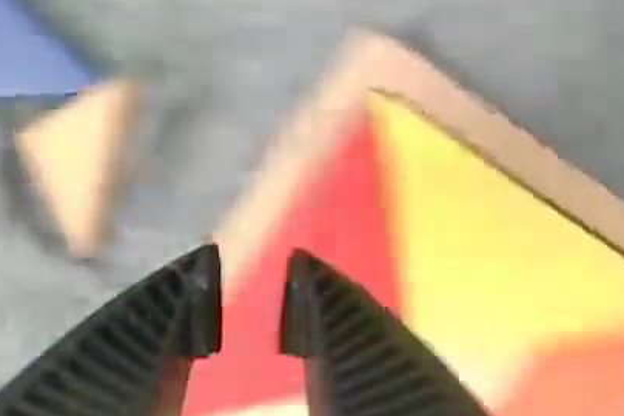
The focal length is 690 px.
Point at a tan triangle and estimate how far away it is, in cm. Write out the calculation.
Pixel: (71, 150)
Edge pixels: (19, 151), (117, 172)
Apparent size = sqrt((117 - 19)**2 + (172 - 151)**2) = 100 px
Actual size ~ 2.4 cm
Distance = focal length * actual size / apparent size = 690 * 2.4 / 100 = 16.6 cm
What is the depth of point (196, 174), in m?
0.17
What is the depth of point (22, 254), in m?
0.17
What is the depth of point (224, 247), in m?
0.17
